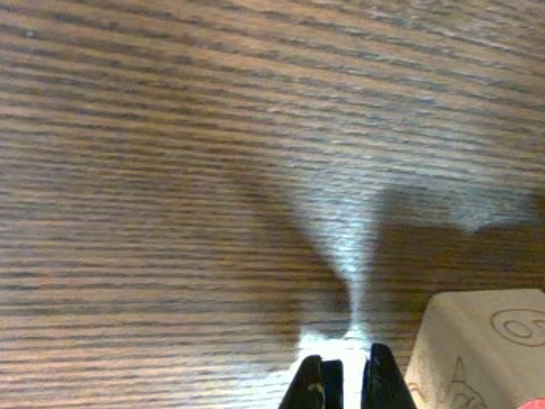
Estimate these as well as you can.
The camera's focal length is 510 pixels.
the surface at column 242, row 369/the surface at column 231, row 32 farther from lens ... The surface at column 242, row 369.
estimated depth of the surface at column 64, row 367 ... 91 mm.
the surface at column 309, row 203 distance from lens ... 87 mm.
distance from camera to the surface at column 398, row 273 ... 98 mm.
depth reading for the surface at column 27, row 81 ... 70 mm.
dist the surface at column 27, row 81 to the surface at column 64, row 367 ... 49 mm.
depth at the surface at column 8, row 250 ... 80 mm.
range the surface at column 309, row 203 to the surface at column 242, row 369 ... 37 mm.
